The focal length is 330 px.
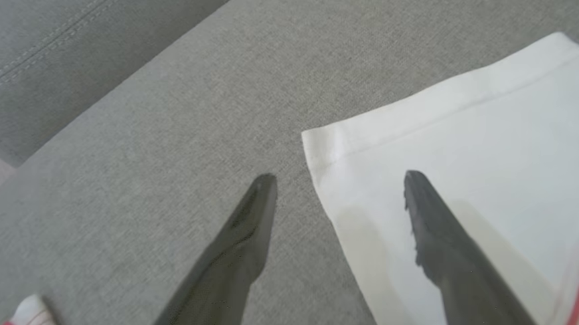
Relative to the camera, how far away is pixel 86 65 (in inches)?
12.12

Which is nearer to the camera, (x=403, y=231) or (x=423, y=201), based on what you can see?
(x=423, y=201)

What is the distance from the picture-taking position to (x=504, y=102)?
5.17 inches

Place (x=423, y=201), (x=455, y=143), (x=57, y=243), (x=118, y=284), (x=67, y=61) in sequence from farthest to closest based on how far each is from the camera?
(x=67, y=61)
(x=57, y=243)
(x=118, y=284)
(x=455, y=143)
(x=423, y=201)

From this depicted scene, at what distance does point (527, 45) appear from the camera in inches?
5.53

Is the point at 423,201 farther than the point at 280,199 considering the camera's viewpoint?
No

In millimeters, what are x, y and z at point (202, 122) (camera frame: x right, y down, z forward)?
(-44, -21, 177)

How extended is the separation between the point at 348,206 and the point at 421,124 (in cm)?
5.0

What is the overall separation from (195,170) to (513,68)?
0.158 meters

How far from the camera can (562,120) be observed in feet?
0.395

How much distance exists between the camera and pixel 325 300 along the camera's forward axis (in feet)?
0.417

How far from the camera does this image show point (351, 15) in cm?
17.8

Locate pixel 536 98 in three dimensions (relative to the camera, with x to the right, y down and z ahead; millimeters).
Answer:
(108, -28, 128)

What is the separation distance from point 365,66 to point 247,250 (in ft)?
0.383

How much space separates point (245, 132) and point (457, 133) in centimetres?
9.9

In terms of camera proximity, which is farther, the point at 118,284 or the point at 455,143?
the point at 118,284

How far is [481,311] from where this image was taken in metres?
0.058

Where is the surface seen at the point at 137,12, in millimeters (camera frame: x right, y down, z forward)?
(-135, -135, 307)

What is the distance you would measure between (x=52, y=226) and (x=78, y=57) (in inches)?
7.27

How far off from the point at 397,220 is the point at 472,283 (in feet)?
0.218

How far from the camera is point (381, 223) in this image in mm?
130

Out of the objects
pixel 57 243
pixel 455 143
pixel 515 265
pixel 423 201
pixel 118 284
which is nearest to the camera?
pixel 423 201

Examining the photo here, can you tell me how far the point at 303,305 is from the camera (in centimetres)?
12.9
